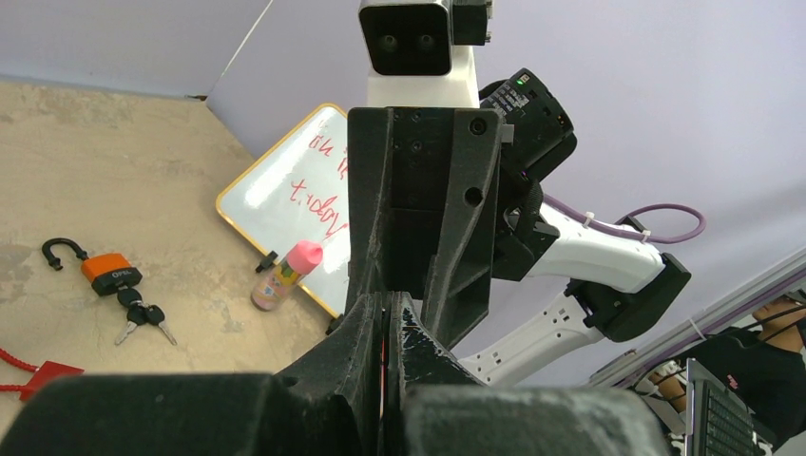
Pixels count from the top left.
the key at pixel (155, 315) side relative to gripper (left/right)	left
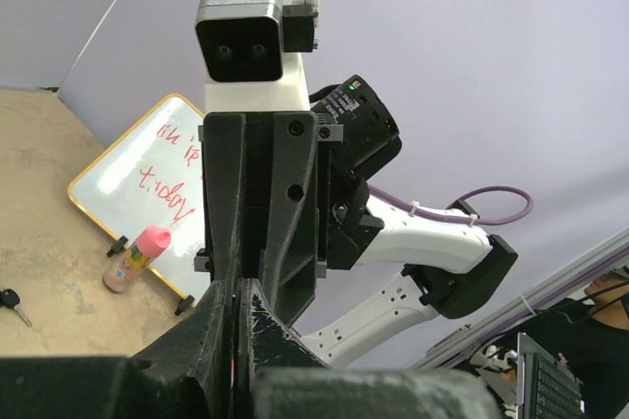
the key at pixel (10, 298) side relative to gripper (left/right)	left
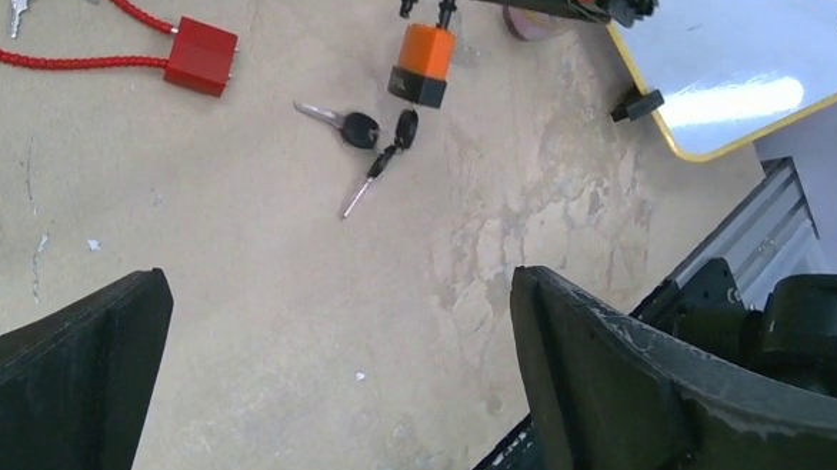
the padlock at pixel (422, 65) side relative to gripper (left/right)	right
